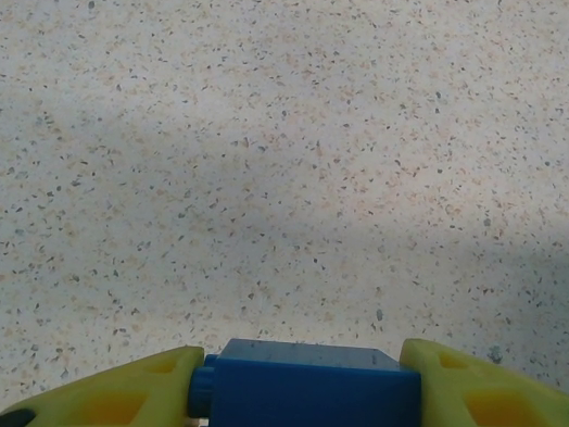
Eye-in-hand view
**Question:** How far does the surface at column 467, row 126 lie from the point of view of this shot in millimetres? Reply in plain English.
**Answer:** Depth: 255 millimetres.

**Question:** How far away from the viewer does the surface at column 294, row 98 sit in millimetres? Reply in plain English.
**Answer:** Roughly 243 millimetres.

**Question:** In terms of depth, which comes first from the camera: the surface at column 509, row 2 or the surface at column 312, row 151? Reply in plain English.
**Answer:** The surface at column 312, row 151 is nearer.

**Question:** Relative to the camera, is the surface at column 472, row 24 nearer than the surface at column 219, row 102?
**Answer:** No.

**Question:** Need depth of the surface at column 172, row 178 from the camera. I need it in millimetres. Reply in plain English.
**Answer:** Looks like 216 millimetres.

